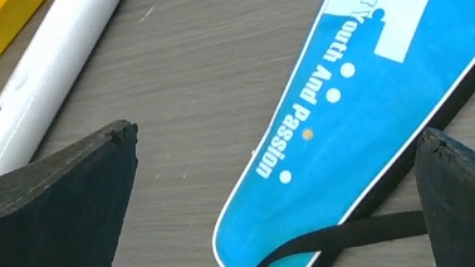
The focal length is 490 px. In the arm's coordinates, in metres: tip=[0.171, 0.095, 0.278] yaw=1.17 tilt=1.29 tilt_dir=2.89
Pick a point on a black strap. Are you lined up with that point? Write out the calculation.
Black strap: pixel (407, 224)
Where the gripper would land if lowered vertically: (445, 220)
Gap right in the image ~ -0.024 m
Gap up in the image ~ -0.004 m
Image right, in the arm's axes = (cos(yaw), sin(yaw)) = (cos(1.17), sin(1.17)) = (0.390, 0.921)
Image up, in the arm's axes = (-sin(yaw), cos(yaw)) = (-0.921, 0.390)
Move = gap right * image right + gap up * image up = -0.024 * (0.390, 0.921) + (-0.004) * (-0.921, 0.390) = (-0.006, -0.024) m
New position = tip + move = (0.171, 0.095) + (-0.006, -0.024) = (0.165, 0.071) m
Distance to move = sqrt((-0.006)**2 + (-0.024)**2) = 0.025 m
Lined up (within 0.02 m)? 0.025 >= 0.02, so no
